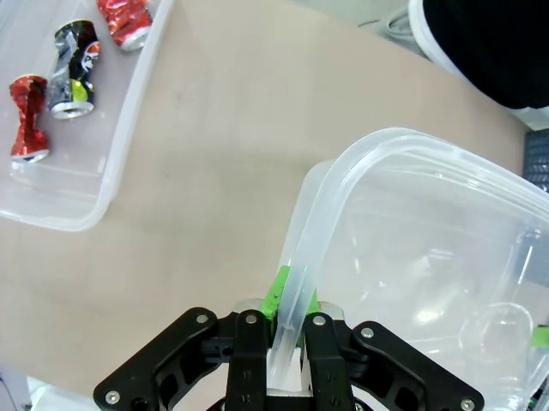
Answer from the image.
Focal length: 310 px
The spot at pixel (285, 131) is how far from the camera?
Options: 0.217 m | 0.363 m
0.363 m
From the camera, how far is the spot at pixel (45, 267)?
Options: 0.549 m | 0.316 m
0.316 m
the depth at the spot at pixel (117, 128)?
Options: 0.058 m | 0.324 m | 0.182 m | 0.103 m
0.324 m
What's the z-distance of the spot at pixel (128, 119) from the camera?
Options: 0.204 m | 0.081 m | 0.129 m | 0.325 m
0.325 m
Which one is less deep in the scene, the spot at pixel (411, 367) or the spot at pixel (95, 25)?
Options: the spot at pixel (411, 367) | the spot at pixel (95, 25)
the spot at pixel (411, 367)
camera to the spot at pixel (441, 90) distance pls
Options: 0.828 m | 0.402 m | 1.706 m | 3.513 m
0.402 m
